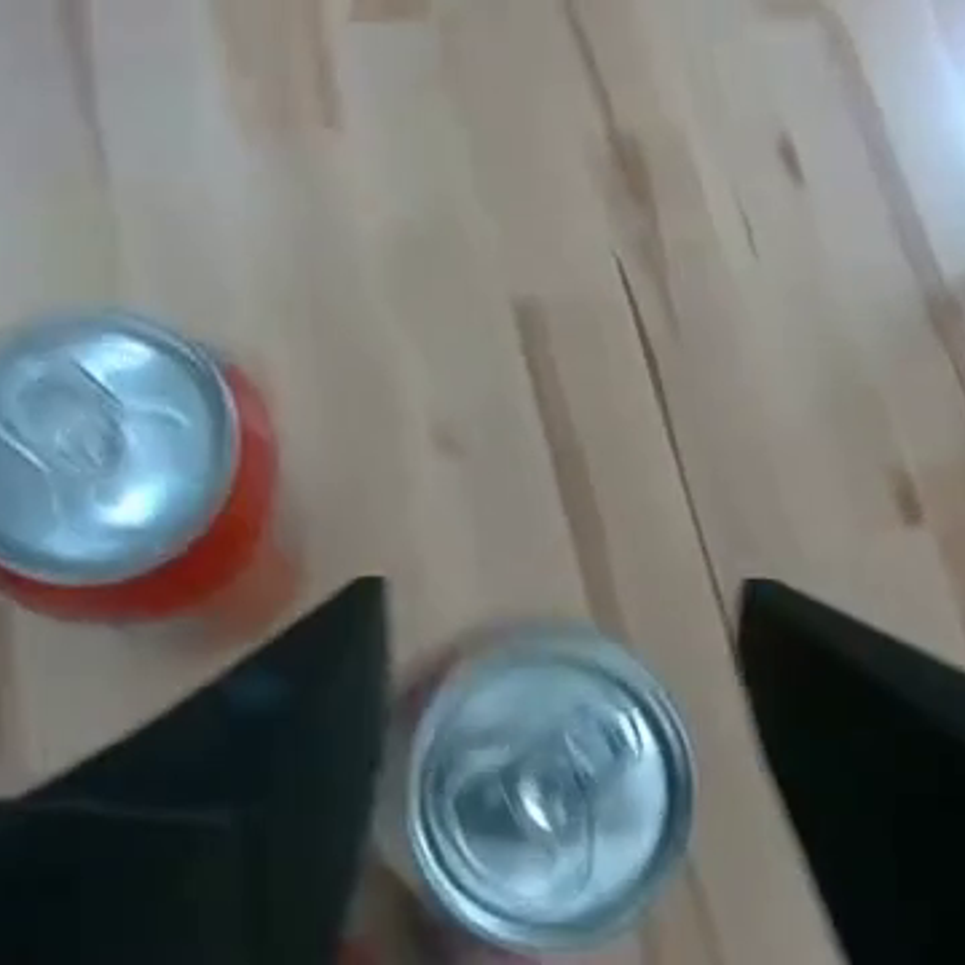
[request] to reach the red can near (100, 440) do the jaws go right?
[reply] no
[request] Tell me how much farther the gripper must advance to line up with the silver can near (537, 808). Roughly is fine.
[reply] 3 centimeters
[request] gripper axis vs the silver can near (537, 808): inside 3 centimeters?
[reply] no
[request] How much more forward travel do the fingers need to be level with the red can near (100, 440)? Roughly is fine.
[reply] 6 centimeters
